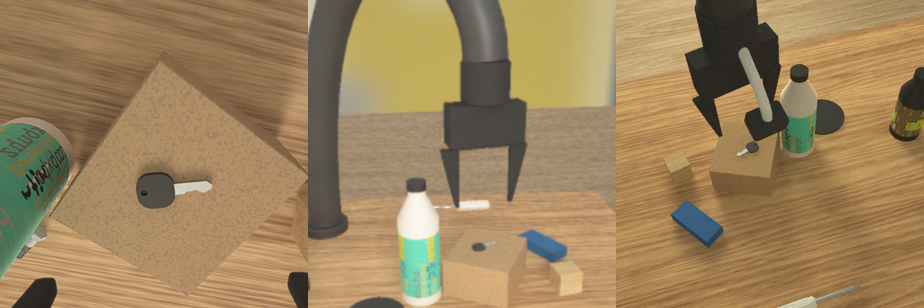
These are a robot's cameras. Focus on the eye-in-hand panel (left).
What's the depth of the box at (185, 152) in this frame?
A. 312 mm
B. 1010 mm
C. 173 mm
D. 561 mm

C

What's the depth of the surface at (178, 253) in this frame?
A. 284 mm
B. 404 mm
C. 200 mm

C

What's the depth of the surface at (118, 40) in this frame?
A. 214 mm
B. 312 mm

A

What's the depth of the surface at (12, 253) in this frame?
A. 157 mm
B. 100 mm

A

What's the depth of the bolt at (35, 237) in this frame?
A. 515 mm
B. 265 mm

B

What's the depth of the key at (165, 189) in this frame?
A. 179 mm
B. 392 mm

A

